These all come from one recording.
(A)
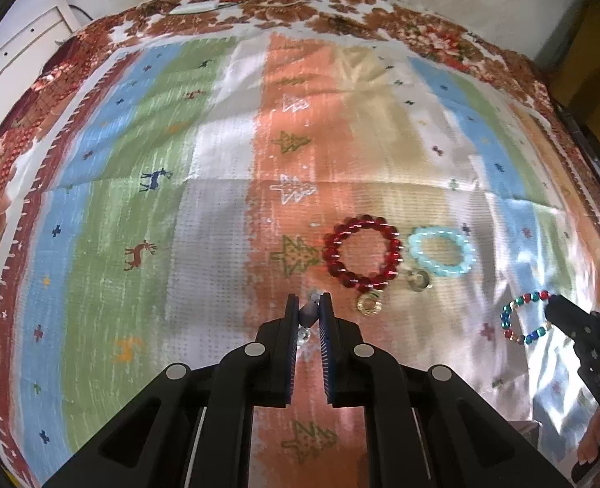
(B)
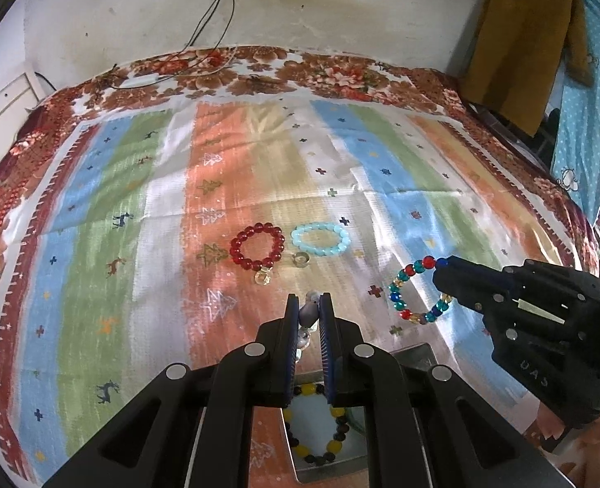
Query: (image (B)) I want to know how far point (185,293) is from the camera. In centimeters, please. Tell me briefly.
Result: 26.7 centimetres, roughly.
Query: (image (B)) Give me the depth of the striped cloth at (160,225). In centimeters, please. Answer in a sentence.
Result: It's about 31.9 centimetres away.
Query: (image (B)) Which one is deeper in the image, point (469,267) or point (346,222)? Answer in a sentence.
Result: I think point (346,222).
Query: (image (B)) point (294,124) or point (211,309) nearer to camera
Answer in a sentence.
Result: Pretty sure it's point (211,309).
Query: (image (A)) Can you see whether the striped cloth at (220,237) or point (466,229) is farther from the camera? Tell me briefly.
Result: Point (466,229), by depth.
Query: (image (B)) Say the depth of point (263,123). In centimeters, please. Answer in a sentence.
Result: The depth is 52.1 centimetres.
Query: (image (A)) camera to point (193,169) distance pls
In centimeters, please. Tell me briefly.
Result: Around 23.2 centimetres.
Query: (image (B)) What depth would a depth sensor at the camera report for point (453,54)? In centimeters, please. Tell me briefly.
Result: Estimated at 86.8 centimetres.
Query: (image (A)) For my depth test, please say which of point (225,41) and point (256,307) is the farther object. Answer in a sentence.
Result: Point (225,41) lies farther out.
